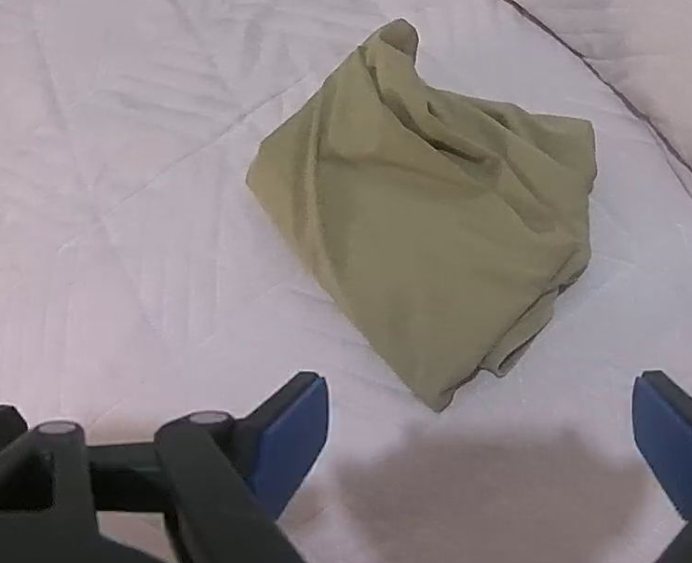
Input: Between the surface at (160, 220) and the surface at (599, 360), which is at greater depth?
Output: The surface at (160, 220).
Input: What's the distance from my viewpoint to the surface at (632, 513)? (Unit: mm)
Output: 319 millimetres.
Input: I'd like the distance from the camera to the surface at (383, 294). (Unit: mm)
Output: 379 millimetres.
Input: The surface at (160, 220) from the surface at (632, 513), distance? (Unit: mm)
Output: 332 millimetres.
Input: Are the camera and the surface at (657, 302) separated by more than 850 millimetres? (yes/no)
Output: No.
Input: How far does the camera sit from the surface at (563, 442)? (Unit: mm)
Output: 342 millimetres.
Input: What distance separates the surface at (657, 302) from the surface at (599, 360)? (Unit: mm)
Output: 50 millimetres.
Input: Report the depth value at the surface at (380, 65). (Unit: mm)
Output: 379 millimetres.
